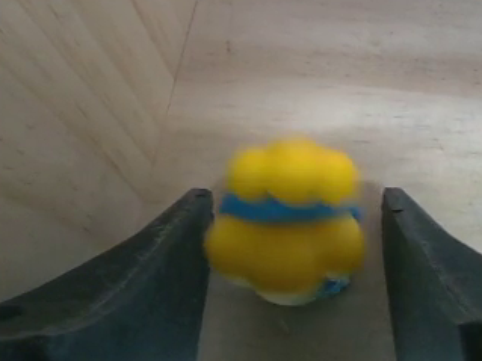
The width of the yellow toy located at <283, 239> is 29 millimeters.
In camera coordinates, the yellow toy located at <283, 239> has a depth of 110 millimeters.
